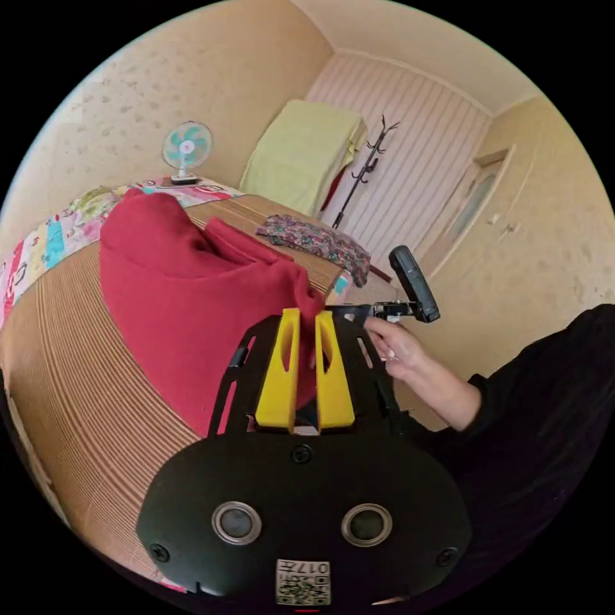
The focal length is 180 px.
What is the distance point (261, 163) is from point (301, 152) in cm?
49.3

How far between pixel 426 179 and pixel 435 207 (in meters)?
0.384

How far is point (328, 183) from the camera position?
1749 mm

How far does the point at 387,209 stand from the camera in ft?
6.636

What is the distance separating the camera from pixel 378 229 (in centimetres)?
224.3

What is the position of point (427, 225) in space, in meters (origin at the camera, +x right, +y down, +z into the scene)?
(1.580, -1.187, 1.946)

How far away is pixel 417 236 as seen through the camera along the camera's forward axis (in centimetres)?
211.2

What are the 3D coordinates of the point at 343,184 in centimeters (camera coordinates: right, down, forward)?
(43.7, -166.6, 195.1)

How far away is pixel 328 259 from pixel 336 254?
46mm

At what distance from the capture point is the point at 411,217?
77.85 inches

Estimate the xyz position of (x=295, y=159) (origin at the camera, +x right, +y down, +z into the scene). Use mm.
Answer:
(-156, -1711, 1564)

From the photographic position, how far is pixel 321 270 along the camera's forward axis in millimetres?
727

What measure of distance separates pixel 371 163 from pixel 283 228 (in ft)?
6.307

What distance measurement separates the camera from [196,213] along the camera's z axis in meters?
0.709

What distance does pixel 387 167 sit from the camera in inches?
65.91

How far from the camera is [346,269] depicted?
31.56 inches

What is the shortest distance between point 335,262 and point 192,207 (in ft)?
2.660
